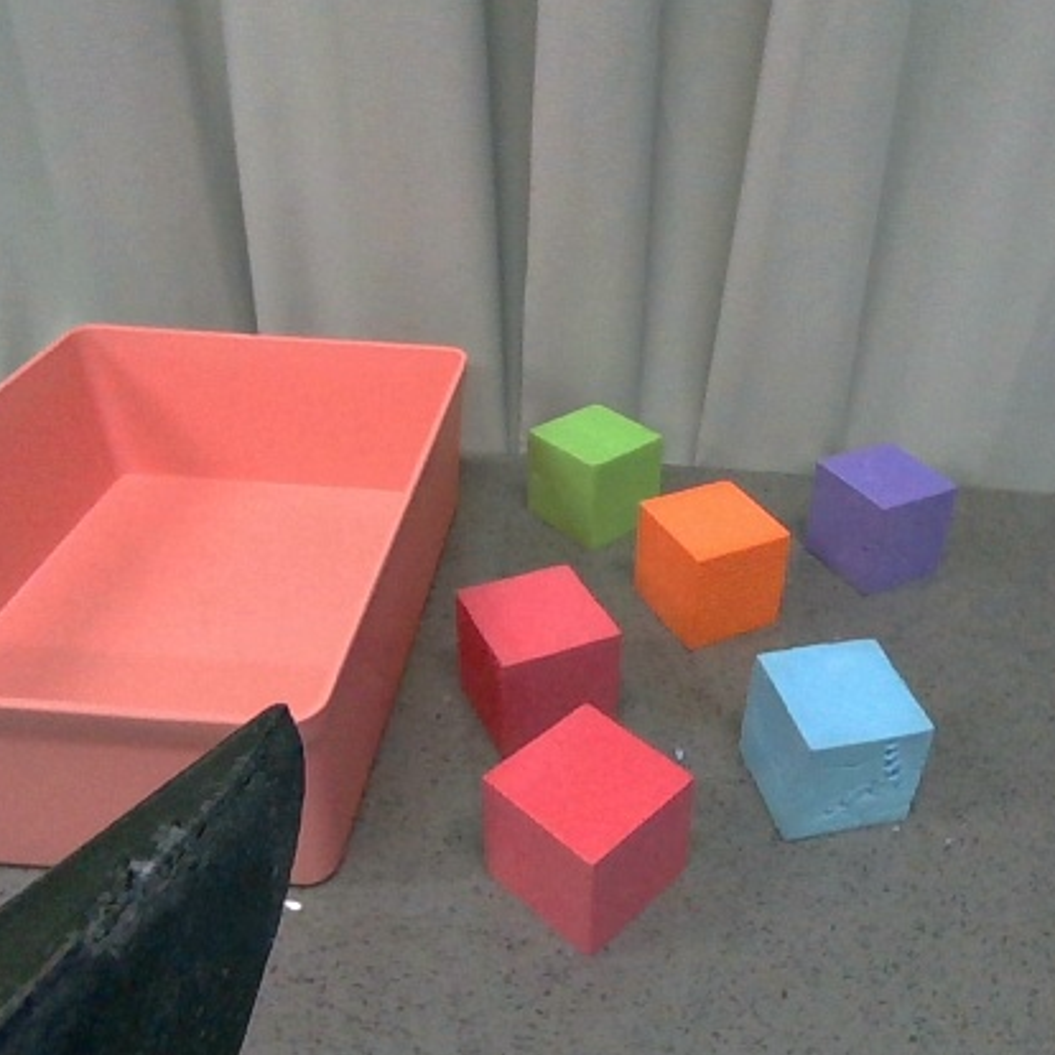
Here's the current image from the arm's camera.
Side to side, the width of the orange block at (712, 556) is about 3.6 inches.
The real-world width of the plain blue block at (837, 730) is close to 3.5 inches.
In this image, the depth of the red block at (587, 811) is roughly 14.9 inches.
